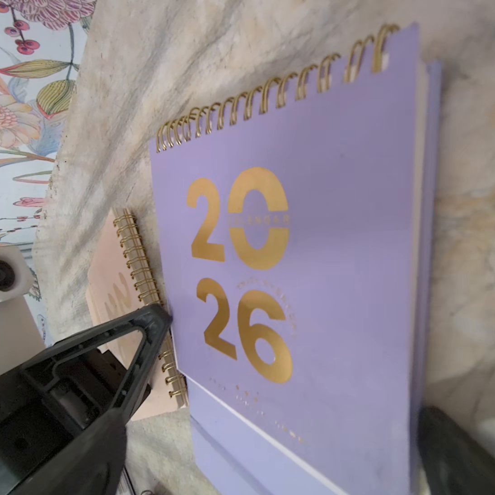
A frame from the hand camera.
1. With left and right reversed by mistake, which of the back purple calendar at pixel [283, 196] or the gold spiral at pixel [169, 142] would be picked as 'the one on the left'?
the back purple calendar
2. Starting from the middle of the photo, should the arm slide left or right to avoid the gold spiral at pixel [169, 142]?
right
3. When painting this scene from back to front, would the back purple calendar at pixel [283, 196] be painted before the gold spiral at pixel [169, 142]?
no
